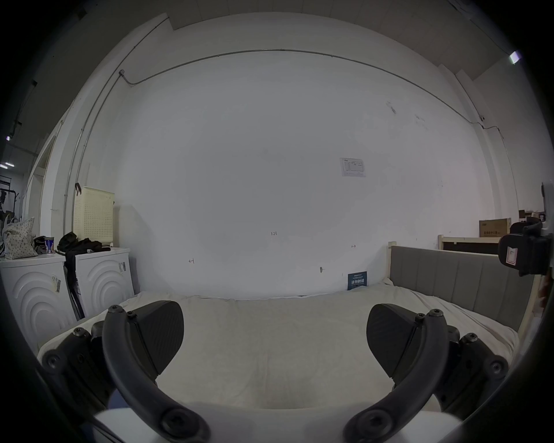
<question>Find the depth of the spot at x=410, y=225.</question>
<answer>1.204m</answer>
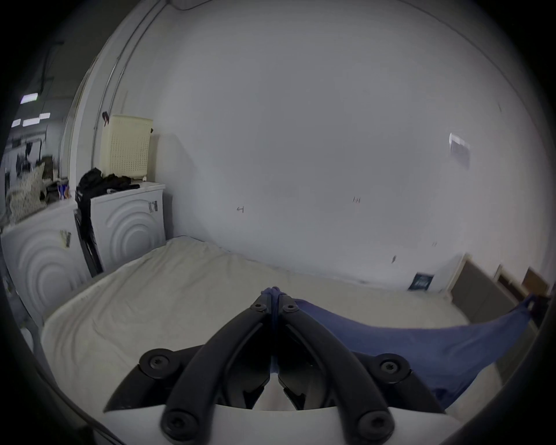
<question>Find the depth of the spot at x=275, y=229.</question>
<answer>0.977m</answer>
